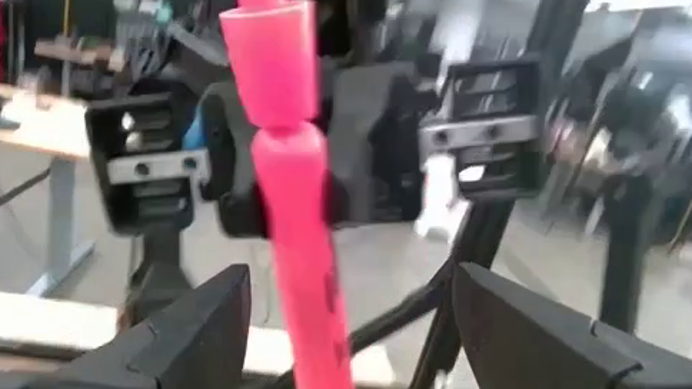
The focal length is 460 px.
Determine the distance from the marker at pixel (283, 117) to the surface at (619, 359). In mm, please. Straight line: 75mm.
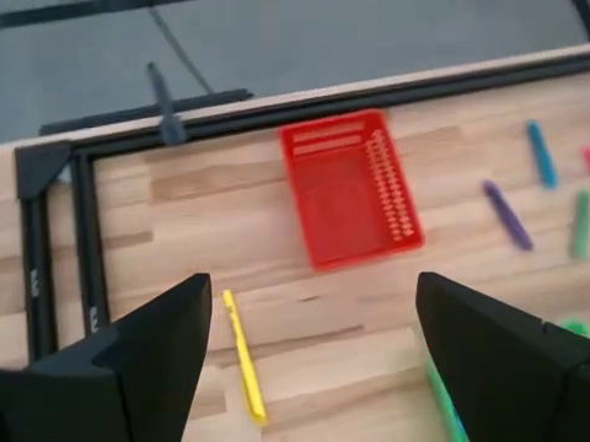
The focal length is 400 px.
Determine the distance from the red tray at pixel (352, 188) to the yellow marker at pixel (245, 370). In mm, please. Straight line: 229mm.
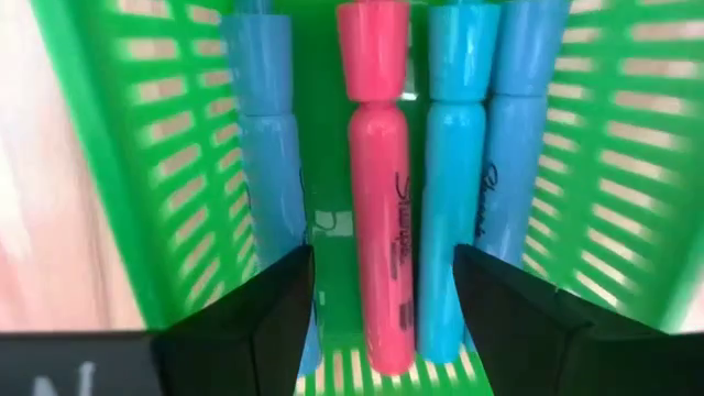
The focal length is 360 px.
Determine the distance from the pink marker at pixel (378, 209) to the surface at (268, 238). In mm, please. Straight line: 34mm.
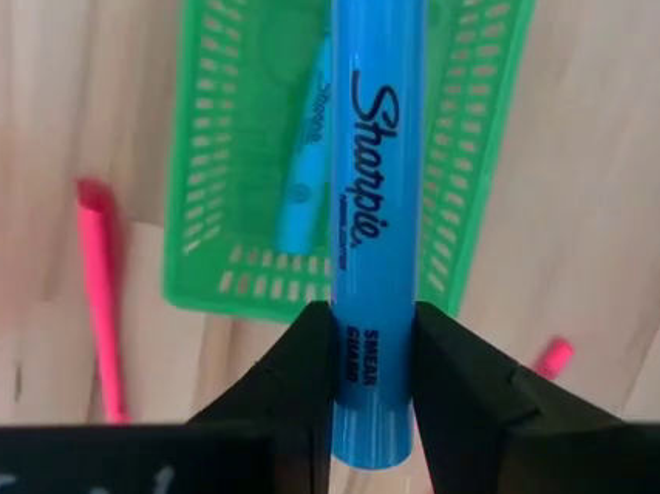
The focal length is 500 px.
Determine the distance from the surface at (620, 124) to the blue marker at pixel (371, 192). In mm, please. Straight line: 197mm.
